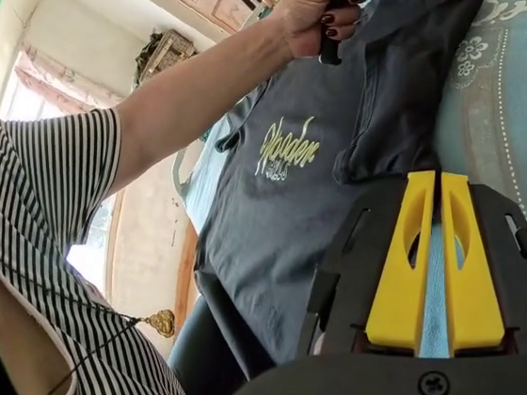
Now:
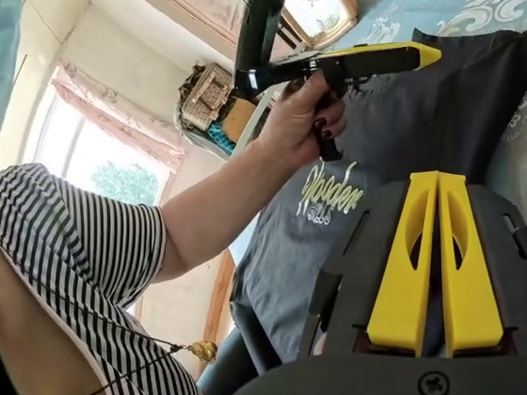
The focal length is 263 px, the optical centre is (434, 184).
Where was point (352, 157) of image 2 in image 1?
[310, 111]
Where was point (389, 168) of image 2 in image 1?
[345, 120]
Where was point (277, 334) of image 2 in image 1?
[240, 296]
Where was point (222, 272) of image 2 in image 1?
[186, 247]
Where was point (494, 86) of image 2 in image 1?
[449, 37]
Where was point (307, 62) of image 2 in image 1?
moved
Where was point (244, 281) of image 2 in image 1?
[206, 249]
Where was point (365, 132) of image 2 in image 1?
[323, 87]
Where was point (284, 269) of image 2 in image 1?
[244, 230]
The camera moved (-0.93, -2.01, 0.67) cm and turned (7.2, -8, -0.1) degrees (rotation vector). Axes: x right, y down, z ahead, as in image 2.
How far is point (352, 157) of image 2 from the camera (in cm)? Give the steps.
Match in image 1: (310, 111)
Lens distortion: too large to triangulate
Depth ≈ 41.7 cm
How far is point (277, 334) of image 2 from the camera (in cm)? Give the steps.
Match in image 1: (240, 296)
Lens distortion: too large to triangulate
Depth ≈ 32.9 cm
